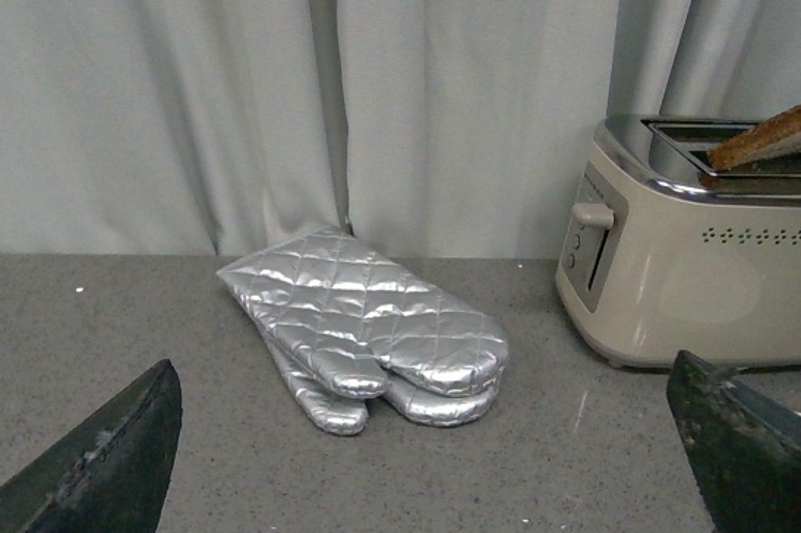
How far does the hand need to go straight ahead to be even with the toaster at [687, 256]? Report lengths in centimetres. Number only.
30.7
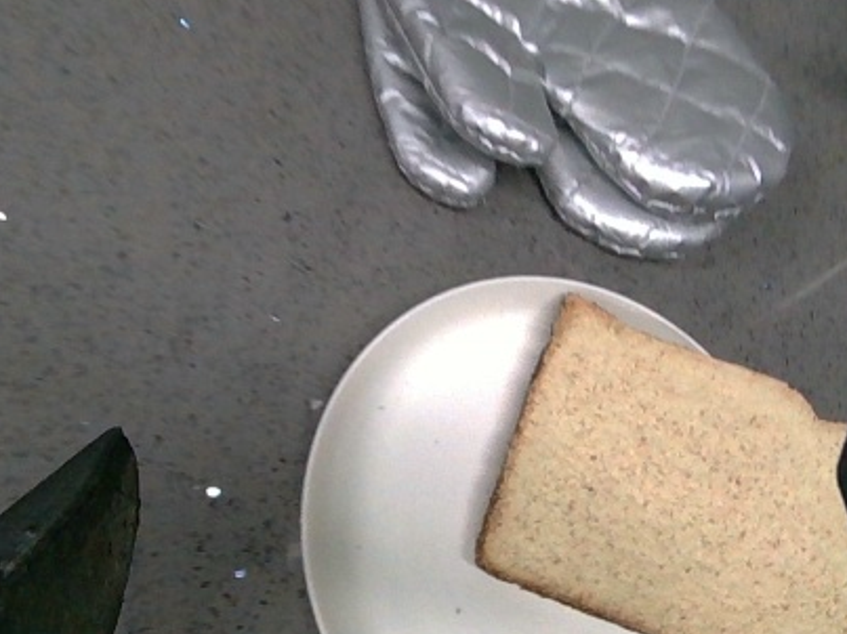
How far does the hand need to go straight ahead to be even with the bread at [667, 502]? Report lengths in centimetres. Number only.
14.6
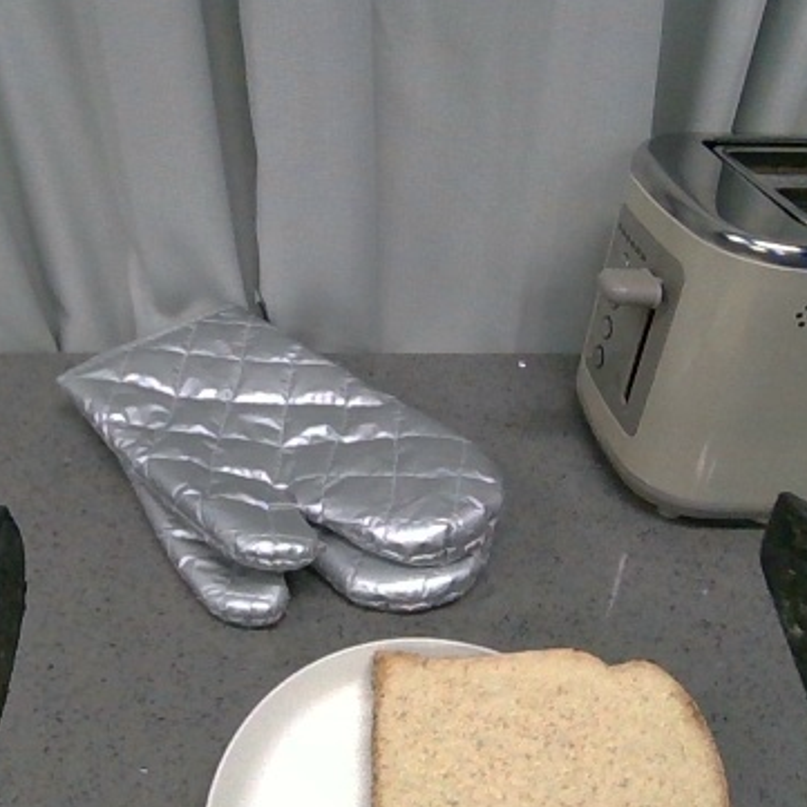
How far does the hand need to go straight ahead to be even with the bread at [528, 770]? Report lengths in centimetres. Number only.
15.5
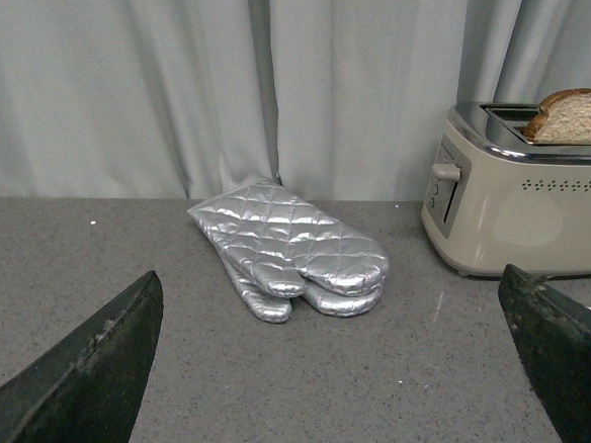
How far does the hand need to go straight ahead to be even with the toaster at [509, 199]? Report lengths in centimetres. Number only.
30.8
